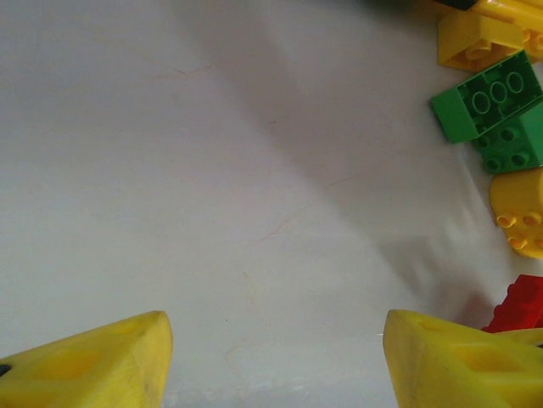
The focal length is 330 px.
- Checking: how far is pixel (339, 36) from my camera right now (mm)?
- about 190 mm
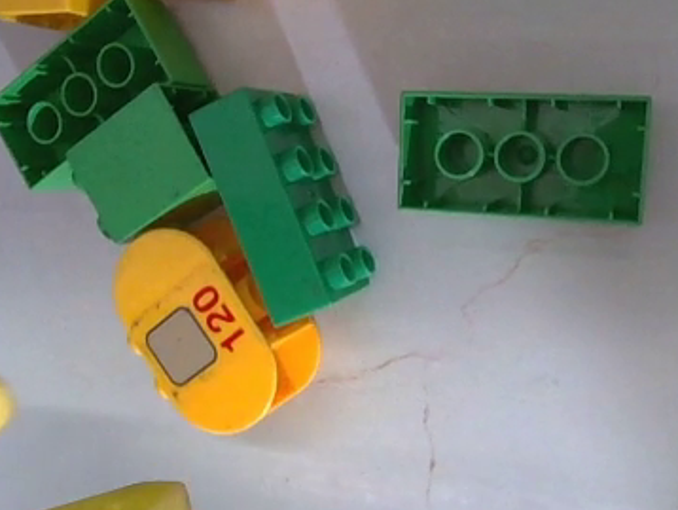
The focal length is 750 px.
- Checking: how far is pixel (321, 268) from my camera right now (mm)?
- about 204 mm
